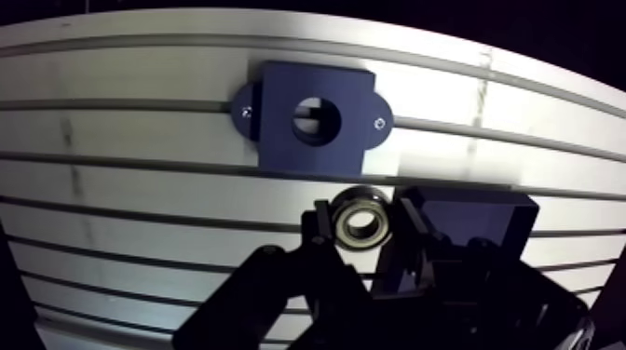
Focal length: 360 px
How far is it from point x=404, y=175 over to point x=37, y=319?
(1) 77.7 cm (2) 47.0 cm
(2) 47.0 cm
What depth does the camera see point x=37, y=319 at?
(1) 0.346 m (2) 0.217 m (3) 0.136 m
(1) 0.346 m
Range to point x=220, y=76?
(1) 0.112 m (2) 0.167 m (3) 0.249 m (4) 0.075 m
(3) 0.249 m
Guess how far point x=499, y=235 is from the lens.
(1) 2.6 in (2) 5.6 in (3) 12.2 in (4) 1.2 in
(3) 12.2 in
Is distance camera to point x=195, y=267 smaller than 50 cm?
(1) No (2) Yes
(2) Yes
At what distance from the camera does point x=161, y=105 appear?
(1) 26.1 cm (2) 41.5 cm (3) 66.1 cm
(1) 26.1 cm
